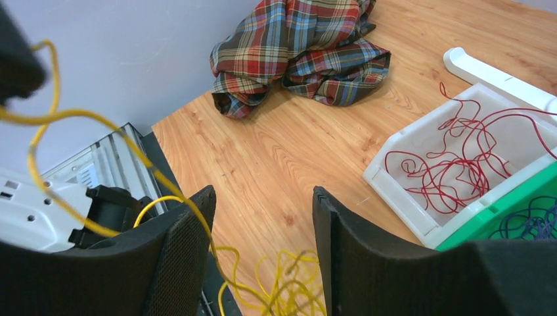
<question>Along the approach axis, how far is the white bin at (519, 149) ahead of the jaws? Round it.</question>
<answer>approximately 14 cm</answer>
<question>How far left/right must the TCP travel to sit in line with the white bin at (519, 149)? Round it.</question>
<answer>right: 30 cm</answer>
